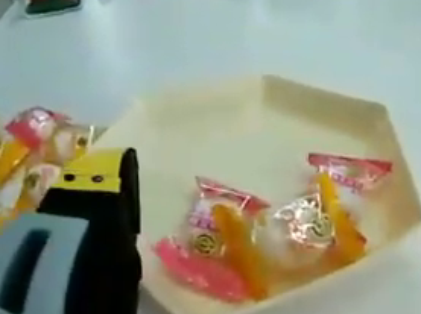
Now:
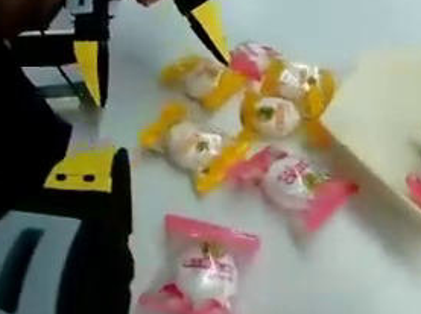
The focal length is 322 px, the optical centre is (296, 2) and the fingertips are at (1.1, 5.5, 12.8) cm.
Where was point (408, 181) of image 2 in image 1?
[159, 250]
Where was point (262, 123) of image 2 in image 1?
[30, 191]
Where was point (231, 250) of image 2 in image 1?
out of view
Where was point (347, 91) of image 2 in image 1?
[96, 148]
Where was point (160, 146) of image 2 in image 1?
out of view
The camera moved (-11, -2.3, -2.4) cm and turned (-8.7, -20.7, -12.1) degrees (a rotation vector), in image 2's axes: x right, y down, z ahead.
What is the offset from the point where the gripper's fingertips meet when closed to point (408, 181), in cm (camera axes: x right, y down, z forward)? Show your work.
In image 1: (159, 250)
Lens distortion: too large to triangulate
Depth ≈ 17.8 cm
Right of the camera ≈ 7.3 cm
Down from the camera ≈ 11.7 cm
Offset = (right, down, depth) − fingertips = (7.3, 11.7, 17.8) − (1.1, 5.5, 12.8) = (6.2, 6.2, 5.0) cm
Between the fingers? no
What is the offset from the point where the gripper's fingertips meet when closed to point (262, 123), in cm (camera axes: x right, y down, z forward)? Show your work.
In image 1: (30, 191)
Lens distortion: too large to triangulate
Depth ≈ 22.0 cm
Right of the camera ≈ -2.5 cm
Down from the camera ≈ 8.8 cm
Offset = (right, down, depth) − fingertips = (-2.5, 8.8, 22.0) − (1.1, 5.5, 12.8) = (-3.6, 3.3, 9.2) cm
Between the fingers? no
